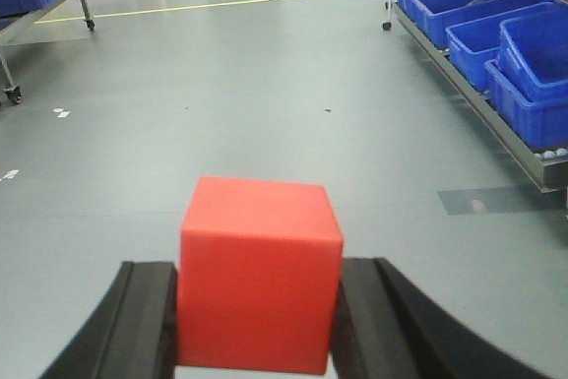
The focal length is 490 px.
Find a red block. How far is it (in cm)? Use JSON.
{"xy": [263, 241], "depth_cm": 10.2}
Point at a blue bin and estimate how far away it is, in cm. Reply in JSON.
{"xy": [534, 41], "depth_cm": 154.8}
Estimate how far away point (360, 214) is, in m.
1.619
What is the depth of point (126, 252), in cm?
160.6
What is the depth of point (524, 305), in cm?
124.7
